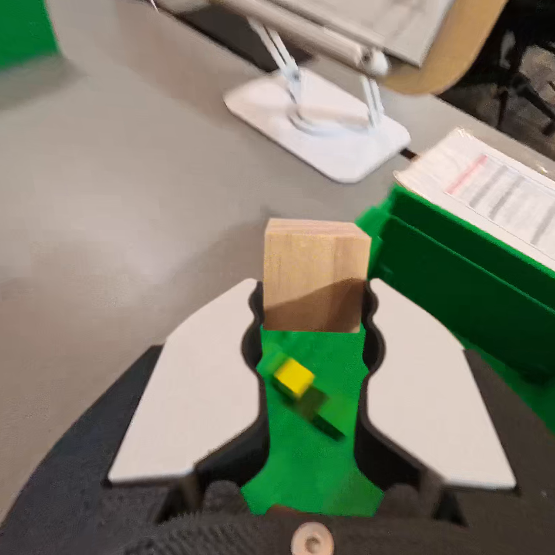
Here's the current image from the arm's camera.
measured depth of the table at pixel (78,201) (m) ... 0.384
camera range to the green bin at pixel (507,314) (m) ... 0.266
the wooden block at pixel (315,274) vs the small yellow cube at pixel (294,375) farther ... small yellow cube
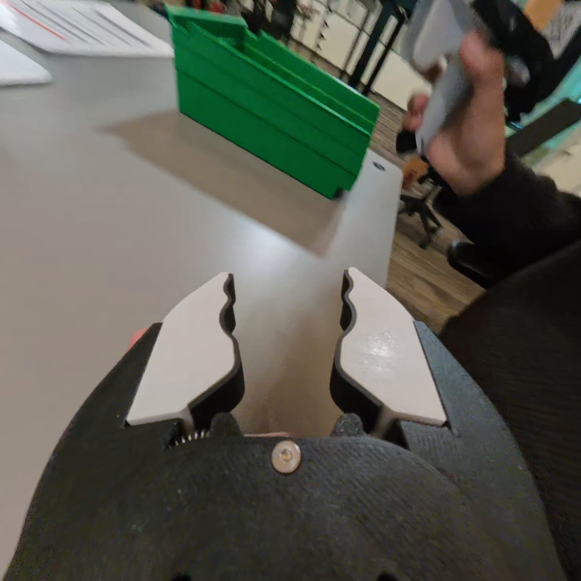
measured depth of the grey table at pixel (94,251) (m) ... 0.189
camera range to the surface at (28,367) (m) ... 0.135
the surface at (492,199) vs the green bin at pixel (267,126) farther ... green bin at pixel (267,126)
